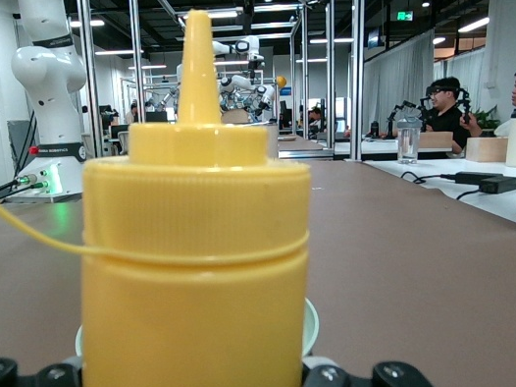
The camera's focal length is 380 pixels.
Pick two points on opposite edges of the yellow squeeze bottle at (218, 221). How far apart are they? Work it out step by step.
True size ≈ 5.5 cm
Edges: (84, 220), (306, 223)
Apparent size = √((306 - 84)² + (223 - 220)²) = 222 px
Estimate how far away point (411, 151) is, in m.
1.550
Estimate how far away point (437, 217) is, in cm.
70.2
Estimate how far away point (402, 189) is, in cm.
99.6
